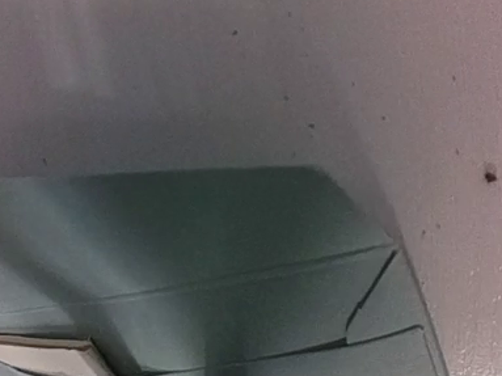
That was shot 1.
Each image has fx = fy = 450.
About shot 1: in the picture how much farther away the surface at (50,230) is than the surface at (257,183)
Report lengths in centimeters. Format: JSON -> {"value_cm": 3.2}
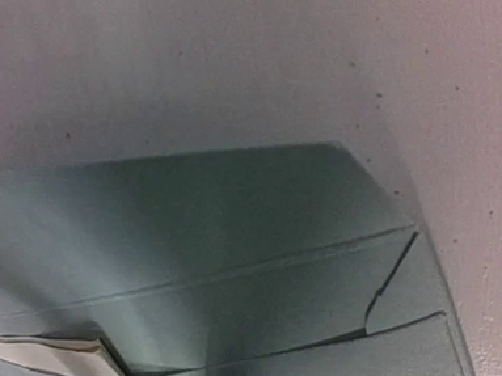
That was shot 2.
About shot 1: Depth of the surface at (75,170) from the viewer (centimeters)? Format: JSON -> {"value_cm": 8.5}
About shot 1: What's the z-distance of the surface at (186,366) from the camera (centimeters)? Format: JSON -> {"value_cm": 9.6}
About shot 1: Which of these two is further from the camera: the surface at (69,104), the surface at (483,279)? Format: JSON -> {"value": "surface at (69,104)"}
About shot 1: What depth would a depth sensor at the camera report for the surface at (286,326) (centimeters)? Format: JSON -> {"value_cm": 7.6}
